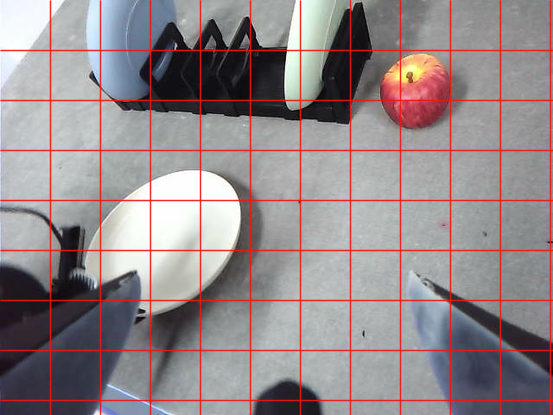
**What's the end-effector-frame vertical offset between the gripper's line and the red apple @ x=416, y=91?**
3.8 centimeters up.

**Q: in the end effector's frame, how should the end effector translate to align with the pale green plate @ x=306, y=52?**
2.3 centimeters to the right, 7.5 centimeters up.

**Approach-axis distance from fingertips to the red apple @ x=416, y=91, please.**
About 29.9 centimeters.

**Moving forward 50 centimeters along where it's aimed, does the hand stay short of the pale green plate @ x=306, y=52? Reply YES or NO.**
NO.

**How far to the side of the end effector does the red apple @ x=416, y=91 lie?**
13.6 centimeters to the right.

